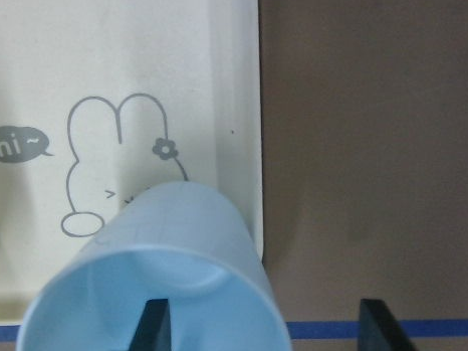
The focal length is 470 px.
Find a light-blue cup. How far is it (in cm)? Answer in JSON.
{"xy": [212, 314], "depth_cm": 19.5}
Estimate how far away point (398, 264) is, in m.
0.217
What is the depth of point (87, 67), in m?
0.189
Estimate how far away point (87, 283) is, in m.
0.168
